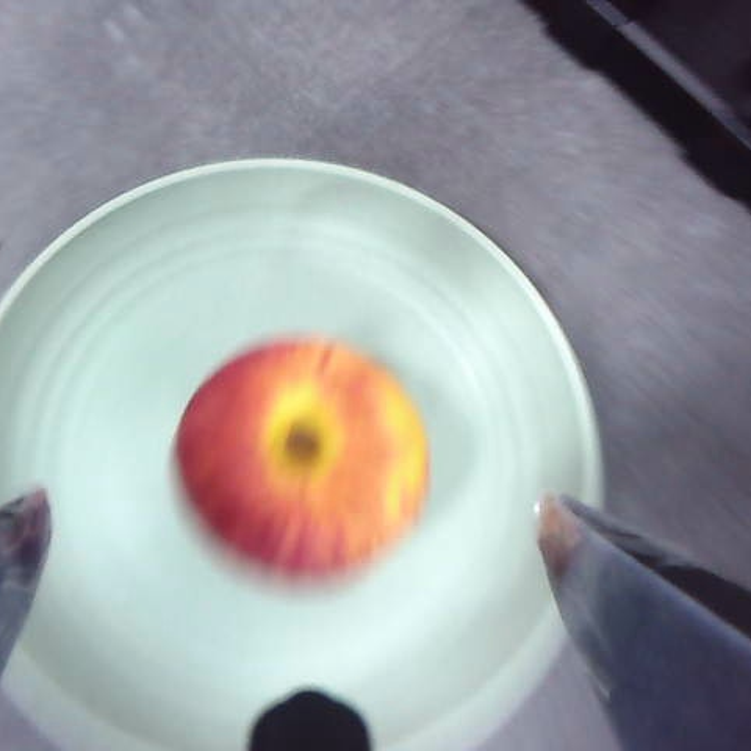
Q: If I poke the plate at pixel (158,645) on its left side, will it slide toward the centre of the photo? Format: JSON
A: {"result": "yes"}
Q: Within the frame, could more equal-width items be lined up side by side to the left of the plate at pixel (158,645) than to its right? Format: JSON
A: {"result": "no"}
